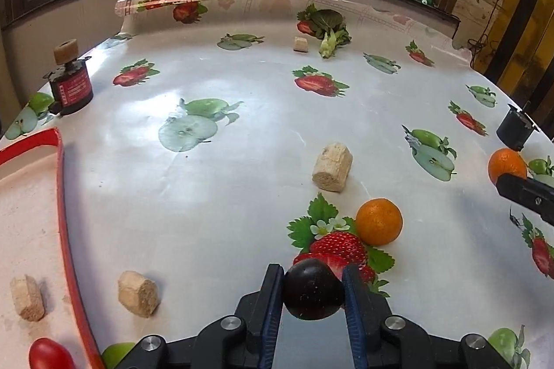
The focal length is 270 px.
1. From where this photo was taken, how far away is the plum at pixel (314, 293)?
about 10.8 centimeters
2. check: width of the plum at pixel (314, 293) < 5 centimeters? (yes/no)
yes
